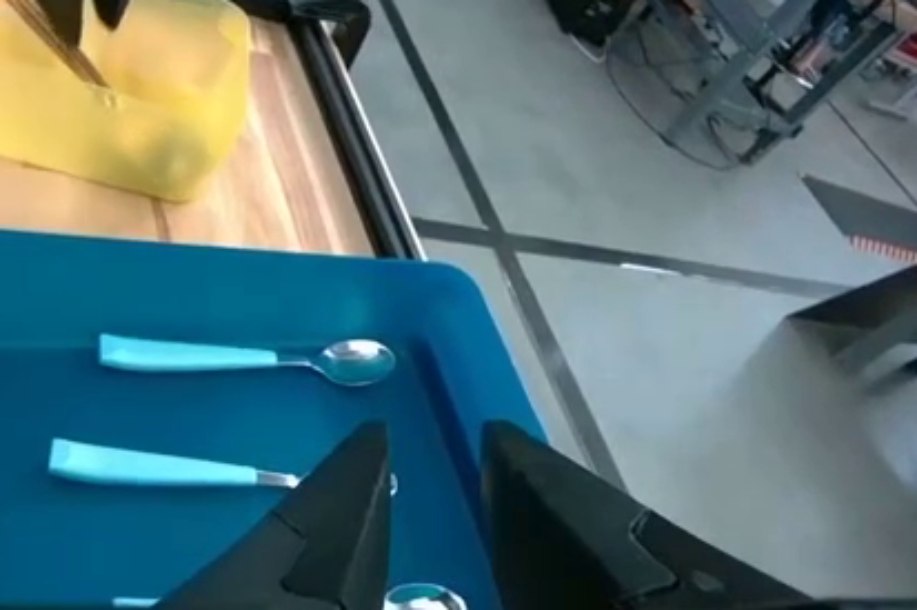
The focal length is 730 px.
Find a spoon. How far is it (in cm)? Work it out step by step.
Position in the image: (354, 362)
Endpoints: (100, 358), (393, 363)
Span in the image = sqrt((393 - 100)^2 + (363 - 358)^2) = 293 px
Physical span: about 15.1 cm
Distance = focal length * physical span / span in the image = 730 * 15.1 / 293 = 37.6 cm
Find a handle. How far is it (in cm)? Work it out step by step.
Position in the image: (83, 462)
Endpoints: (49, 457), (241, 485)
Span in the image = sqrt((241 - 49)^2 + (485 - 457)^2) = 194 px
Physical span: about 8.0 cm
Distance = focal length * physical span / span in the image = 730 * 8.0 / 194 = 30.1 cm
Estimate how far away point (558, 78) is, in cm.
294.1
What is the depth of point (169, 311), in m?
0.340
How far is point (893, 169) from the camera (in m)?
4.296
